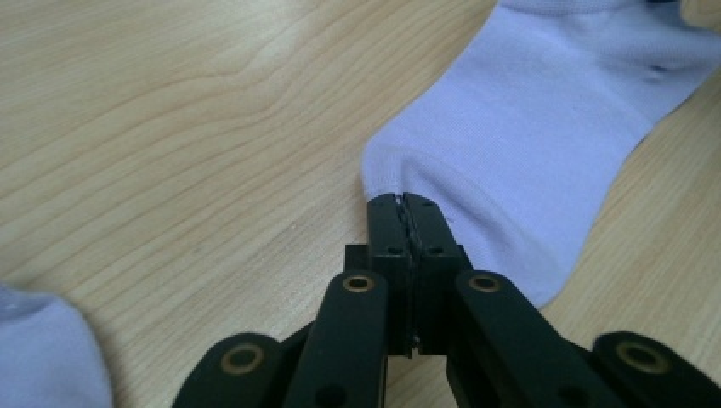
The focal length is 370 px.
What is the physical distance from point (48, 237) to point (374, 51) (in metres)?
0.14

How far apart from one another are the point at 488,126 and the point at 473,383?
0.11 metres

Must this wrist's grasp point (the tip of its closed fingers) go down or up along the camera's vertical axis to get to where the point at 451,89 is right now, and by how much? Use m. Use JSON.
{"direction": "up", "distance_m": 0.058}

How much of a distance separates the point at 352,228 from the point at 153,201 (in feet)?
0.23

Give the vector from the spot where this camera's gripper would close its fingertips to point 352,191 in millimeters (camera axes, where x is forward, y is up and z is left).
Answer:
(21, 12, 12)

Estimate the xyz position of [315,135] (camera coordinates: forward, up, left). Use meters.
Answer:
(0.146, 0.027, 0.018)

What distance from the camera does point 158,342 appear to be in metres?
0.11

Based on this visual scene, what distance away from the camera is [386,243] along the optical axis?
8.1 cm

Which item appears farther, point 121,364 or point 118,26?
point 118,26

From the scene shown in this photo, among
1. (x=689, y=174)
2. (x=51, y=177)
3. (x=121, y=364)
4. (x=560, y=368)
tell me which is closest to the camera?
(x=560, y=368)

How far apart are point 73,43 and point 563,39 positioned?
8.58 inches

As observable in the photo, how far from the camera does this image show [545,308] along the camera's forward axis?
10.9 cm

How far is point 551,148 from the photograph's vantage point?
14.4 centimetres

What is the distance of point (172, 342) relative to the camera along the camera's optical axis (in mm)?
108

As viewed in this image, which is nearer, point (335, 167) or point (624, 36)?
point (335, 167)

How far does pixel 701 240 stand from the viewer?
0.450 feet

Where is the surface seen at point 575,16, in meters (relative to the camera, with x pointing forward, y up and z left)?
(0.169, 0.087, -0.099)

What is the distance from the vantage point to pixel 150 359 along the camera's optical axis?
106 millimetres

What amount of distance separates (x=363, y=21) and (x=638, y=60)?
12.7 centimetres

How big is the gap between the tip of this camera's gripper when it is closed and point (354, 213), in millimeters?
22

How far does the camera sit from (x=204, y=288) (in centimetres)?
11.6

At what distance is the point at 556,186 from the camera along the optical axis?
13.3 cm

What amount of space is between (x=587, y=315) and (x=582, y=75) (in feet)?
0.35

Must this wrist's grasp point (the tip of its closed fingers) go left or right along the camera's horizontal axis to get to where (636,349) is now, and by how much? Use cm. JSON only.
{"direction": "right", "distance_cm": 3.3}

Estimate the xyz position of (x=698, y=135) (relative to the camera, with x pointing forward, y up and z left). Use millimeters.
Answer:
(161, 30, -148)

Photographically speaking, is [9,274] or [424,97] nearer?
[9,274]

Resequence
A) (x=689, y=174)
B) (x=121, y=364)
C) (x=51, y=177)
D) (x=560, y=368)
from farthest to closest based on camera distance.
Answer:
(x=689, y=174) > (x=51, y=177) > (x=121, y=364) > (x=560, y=368)
